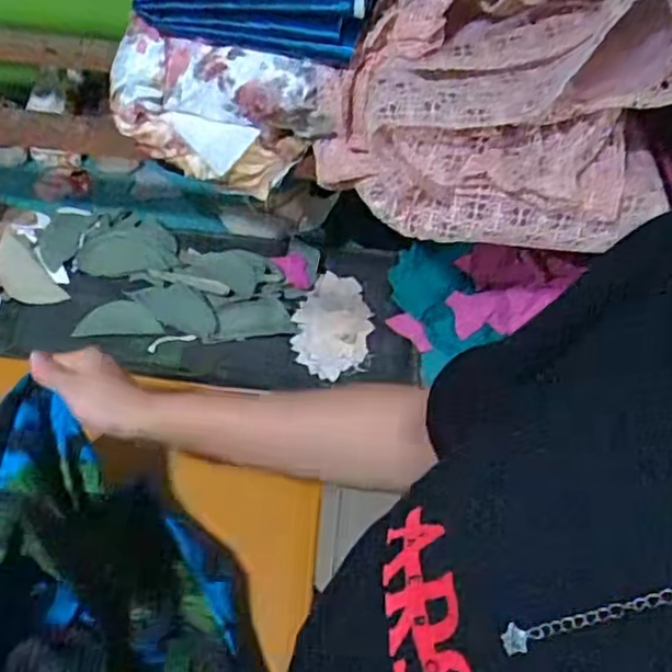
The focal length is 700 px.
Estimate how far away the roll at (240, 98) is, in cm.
67.2
